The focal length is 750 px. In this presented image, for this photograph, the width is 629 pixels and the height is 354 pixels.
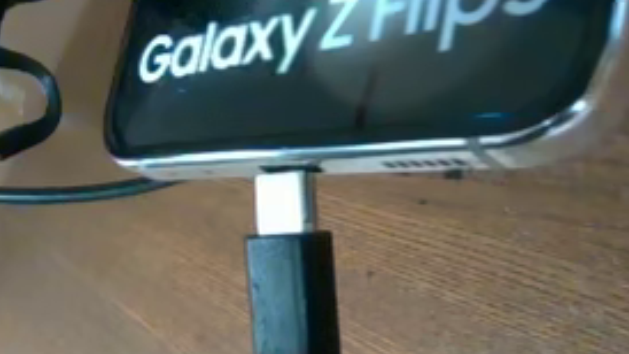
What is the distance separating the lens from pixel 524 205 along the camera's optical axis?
0.242m

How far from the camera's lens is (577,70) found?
6.3 cm

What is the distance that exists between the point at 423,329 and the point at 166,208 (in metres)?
0.219

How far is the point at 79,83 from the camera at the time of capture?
0.627 meters

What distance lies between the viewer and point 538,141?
0.064 metres

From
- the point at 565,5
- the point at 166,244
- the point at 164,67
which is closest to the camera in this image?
the point at 565,5

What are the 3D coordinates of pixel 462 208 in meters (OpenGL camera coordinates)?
(0.052, -0.011, -0.261)

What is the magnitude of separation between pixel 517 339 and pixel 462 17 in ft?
0.555

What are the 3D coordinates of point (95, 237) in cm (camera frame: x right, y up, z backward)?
(-14.4, -4.1, -48.8)

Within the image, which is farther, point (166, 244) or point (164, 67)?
point (166, 244)

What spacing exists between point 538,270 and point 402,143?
170mm

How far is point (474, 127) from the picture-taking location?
0.067 metres

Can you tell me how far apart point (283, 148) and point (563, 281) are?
161 mm

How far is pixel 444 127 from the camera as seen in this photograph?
69 millimetres

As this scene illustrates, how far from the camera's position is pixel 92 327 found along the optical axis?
17.23 inches

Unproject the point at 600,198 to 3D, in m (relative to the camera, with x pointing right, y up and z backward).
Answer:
(0.085, -0.007, -0.223)

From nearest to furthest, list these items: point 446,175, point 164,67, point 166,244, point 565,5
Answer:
point 565,5
point 164,67
point 446,175
point 166,244

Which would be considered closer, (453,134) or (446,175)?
(453,134)

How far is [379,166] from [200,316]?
0.963 ft

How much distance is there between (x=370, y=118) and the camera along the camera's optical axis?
0.075 metres

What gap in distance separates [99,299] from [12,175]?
0.911 feet

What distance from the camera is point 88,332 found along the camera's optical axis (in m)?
0.437
